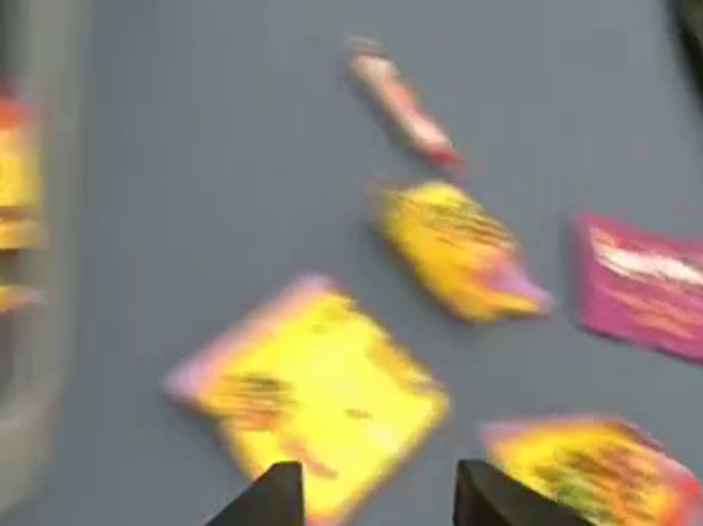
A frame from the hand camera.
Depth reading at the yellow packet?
26.9cm

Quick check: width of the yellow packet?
8.0cm

